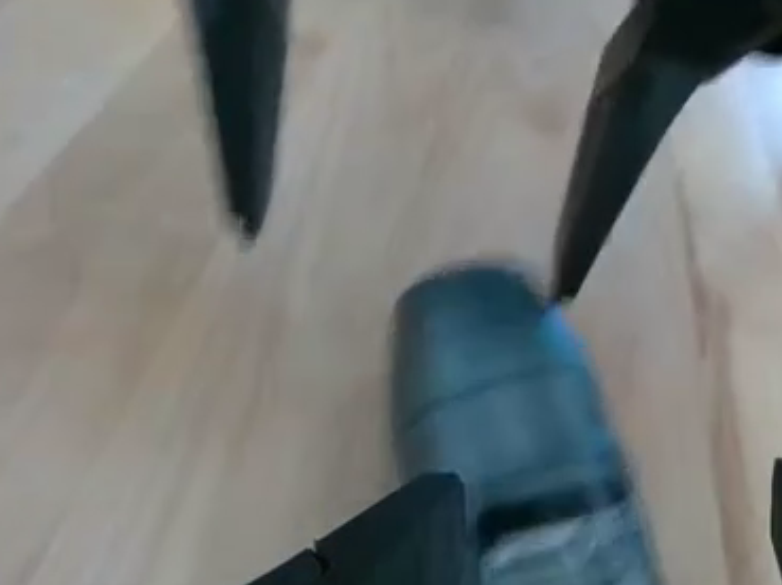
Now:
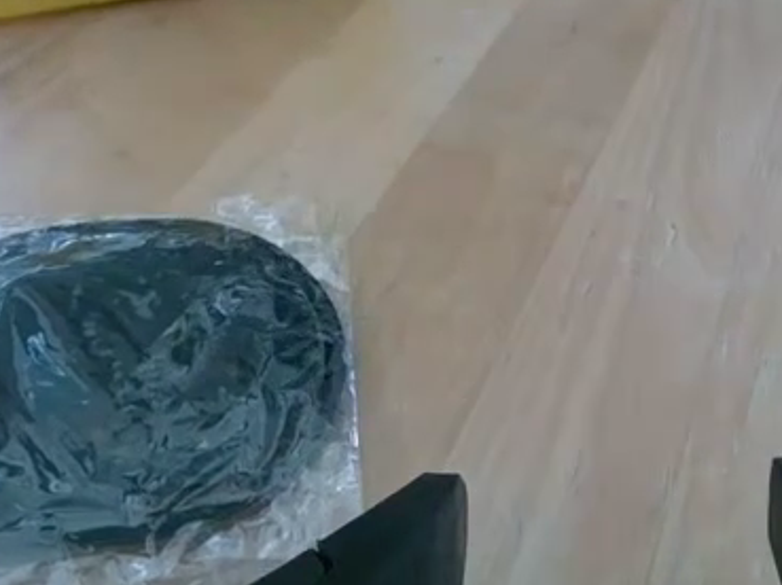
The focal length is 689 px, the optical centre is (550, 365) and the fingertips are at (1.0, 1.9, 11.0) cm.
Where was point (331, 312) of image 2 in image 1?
out of view
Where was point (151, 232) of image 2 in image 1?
out of view
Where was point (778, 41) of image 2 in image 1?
[423, 109]
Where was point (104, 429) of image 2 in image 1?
out of view
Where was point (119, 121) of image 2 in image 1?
out of view
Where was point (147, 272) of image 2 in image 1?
out of view
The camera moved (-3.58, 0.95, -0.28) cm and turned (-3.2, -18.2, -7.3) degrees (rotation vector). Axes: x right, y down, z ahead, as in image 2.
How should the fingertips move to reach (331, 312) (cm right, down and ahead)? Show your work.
Match in image 1: out of view, so can't triangulate
Depth by eye ~ 15.7 cm
Right of the camera = (x - centre x) * depth / focal length = (331 - 550) * 15.7 / 689 = -5.0 cm
Down from the camera = (y - centre y) * depth / focal length = (312 - 365) * 15.7 / 689 = -1.2 cm
Offset = (right, down, depth) - fingertips = (-5.0, -1.2, 15.7) - (1.0, 1.9, 11.0) = (-6.0, -3.1, 4.7) cm
Between the fingers? no
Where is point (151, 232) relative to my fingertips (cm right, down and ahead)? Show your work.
Match in image 1: out of view, so can't triangulate
Depth by eye ~ 16.3 cm
Right of the camera = (x - centre x) * depth / focal length = (151 - 550) * 16.3 / 689 = -9.4 cm
Down from the camera = (y - centre y) * depth / focal length = (232 - 365) * 16.3 / 689 = -3.1 cm
Offset = (right, down, depth) - fingertips = (-9.4, -3.1, 16.3) - (1.0, 1.9, 11.0) = (-10.4, -5.0, 5.3) cm
Between the fingers? no
